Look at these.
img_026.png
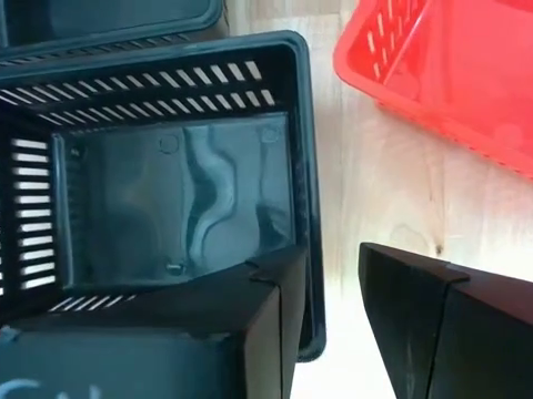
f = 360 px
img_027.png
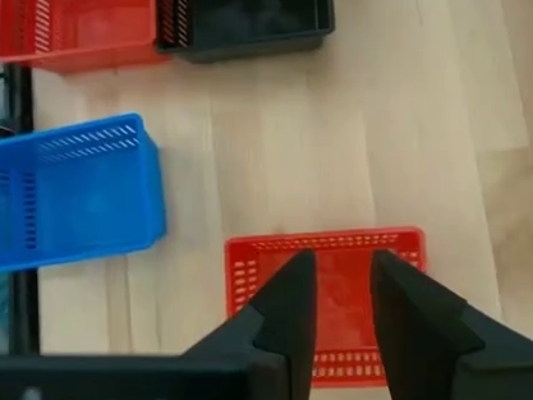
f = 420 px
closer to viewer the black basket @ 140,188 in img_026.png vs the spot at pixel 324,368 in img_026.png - the spot at pixel 324,368 in img_026.png
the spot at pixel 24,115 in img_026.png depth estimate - 19.5 cm
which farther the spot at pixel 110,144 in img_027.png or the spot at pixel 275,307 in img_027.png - the spot at pixel 110,144 in img_027.png
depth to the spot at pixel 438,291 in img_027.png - 7.6 cm
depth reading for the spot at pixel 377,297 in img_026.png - 8.7 cm
